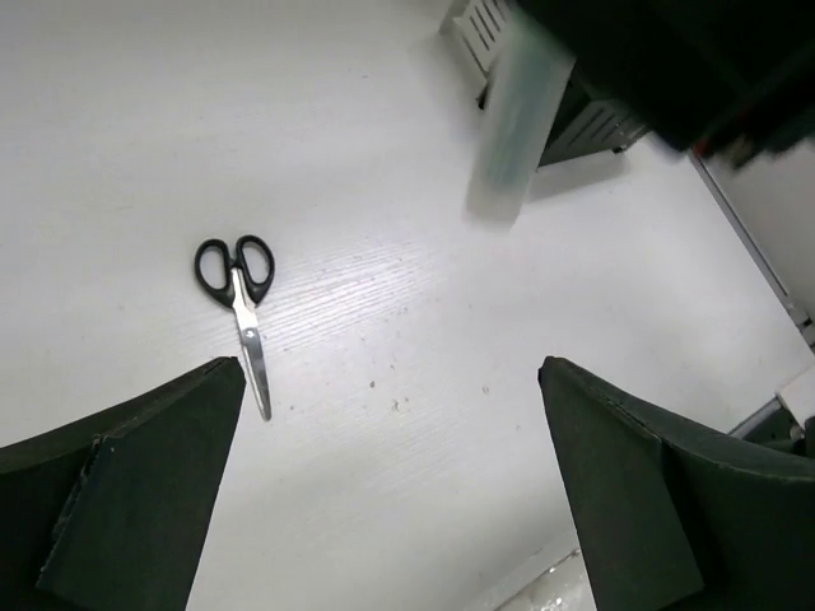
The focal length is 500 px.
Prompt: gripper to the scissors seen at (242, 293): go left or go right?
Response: Left

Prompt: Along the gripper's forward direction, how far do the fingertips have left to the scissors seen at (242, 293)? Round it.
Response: Roughly 19 centimetres

